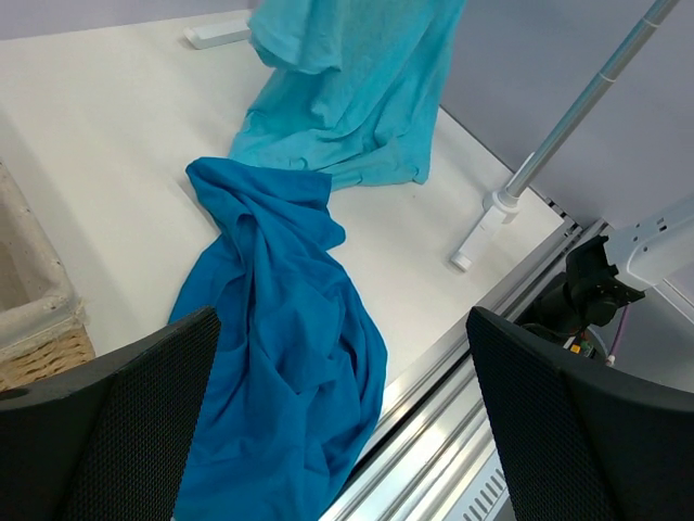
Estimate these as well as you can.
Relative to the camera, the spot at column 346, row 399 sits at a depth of 41.7 cm.
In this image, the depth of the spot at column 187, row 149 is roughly 59.0 cm.
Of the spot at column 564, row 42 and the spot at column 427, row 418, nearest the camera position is the spot at column 427, row 418.
